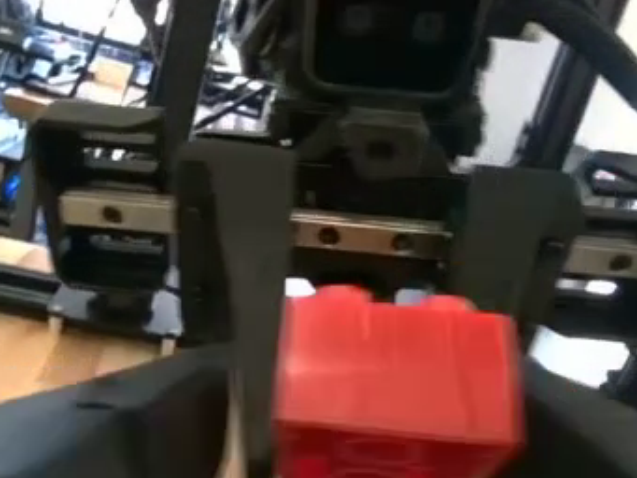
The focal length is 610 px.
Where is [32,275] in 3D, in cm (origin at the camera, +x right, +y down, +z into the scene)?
(-29.7, 3.8, 61.2)

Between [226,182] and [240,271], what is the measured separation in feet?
0.07

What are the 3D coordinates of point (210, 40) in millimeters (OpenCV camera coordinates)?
(-92, -167, 511)

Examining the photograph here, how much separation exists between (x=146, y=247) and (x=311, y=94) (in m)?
0.07

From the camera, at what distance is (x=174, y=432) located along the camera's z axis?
73 millimetres

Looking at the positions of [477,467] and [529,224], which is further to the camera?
[529,224]

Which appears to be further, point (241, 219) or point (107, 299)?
point (107, 299)

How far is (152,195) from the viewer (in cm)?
16.5

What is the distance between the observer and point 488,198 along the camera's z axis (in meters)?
0.15

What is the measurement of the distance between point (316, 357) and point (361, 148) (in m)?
0.09

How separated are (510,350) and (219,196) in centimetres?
7.8

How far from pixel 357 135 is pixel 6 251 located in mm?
629

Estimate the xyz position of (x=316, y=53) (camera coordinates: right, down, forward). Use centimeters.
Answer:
(-0.1, -4.8, 16.0)

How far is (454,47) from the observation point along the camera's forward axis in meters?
0.16

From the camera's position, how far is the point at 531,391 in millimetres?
84

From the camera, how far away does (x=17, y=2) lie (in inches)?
137.06

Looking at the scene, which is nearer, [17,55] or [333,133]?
[333,133]

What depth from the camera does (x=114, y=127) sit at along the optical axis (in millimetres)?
149

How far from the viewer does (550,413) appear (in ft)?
0.25

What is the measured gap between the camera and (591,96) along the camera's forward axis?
0.58 m

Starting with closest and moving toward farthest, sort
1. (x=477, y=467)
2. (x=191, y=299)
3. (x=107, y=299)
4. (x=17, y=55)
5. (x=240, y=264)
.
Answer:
(x=477, y=467), (x=240, y=264), (x=191, y=299), (x=107, y=299), (x=17, y=55)

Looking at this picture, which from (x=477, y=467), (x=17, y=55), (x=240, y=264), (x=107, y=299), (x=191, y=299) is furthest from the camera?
(x=17, y=55)
